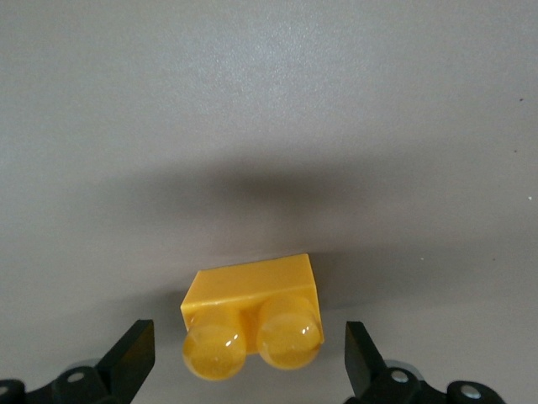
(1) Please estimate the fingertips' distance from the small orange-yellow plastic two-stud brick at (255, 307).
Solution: 22 mm
